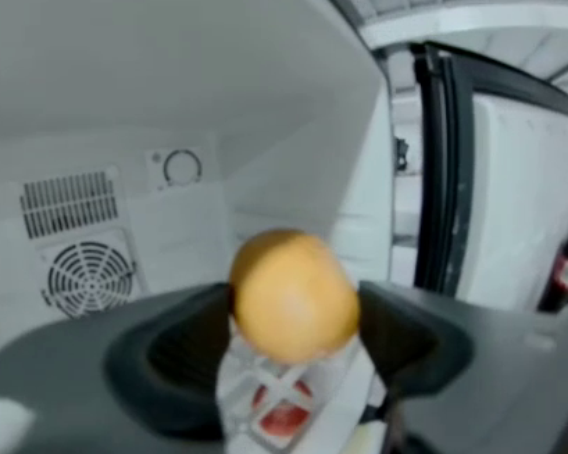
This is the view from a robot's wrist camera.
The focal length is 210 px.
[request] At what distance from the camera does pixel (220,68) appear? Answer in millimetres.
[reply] 84 mm
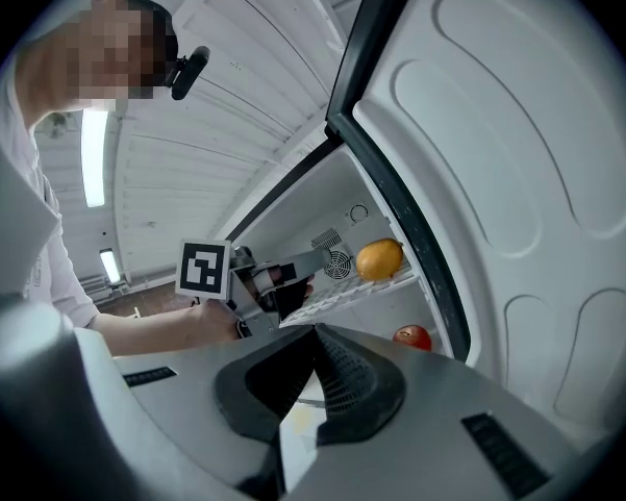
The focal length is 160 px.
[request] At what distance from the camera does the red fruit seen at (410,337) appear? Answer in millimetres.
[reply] 249 mm
